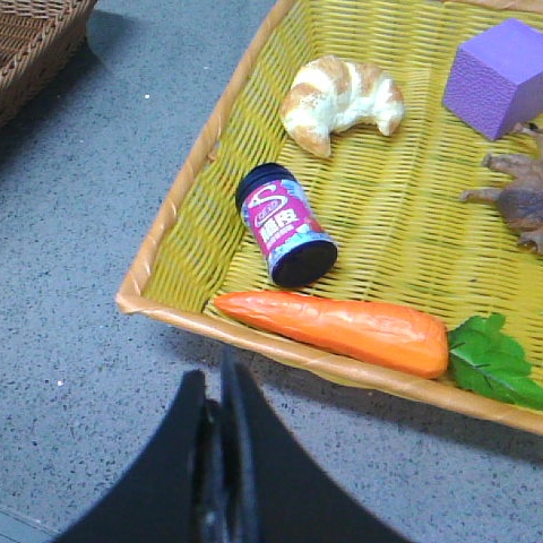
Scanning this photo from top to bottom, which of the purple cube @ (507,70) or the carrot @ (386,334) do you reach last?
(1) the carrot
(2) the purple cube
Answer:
(1) the carrot
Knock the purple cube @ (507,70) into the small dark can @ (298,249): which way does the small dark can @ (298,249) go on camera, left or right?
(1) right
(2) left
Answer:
(2) left
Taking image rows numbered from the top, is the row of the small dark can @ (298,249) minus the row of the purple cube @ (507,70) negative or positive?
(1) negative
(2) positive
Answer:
(2) positive
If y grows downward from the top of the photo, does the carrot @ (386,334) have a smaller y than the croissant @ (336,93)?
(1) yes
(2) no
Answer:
(2) no
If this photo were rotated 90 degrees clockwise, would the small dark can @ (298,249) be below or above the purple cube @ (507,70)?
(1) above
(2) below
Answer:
(1) above
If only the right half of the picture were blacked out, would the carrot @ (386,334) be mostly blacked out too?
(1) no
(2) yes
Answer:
(2) yes
